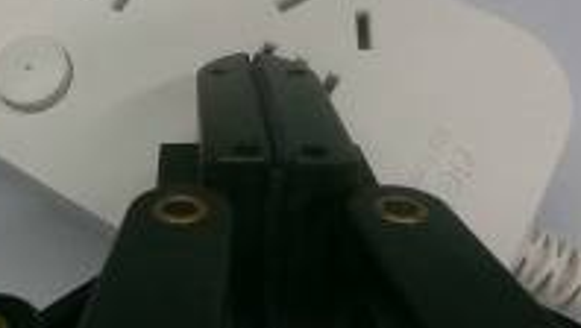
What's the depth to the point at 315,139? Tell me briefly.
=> 8.5 centimetres.
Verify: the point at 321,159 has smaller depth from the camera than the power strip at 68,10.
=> yes
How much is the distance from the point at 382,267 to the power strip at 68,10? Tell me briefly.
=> About 8.3 centimetres apart.
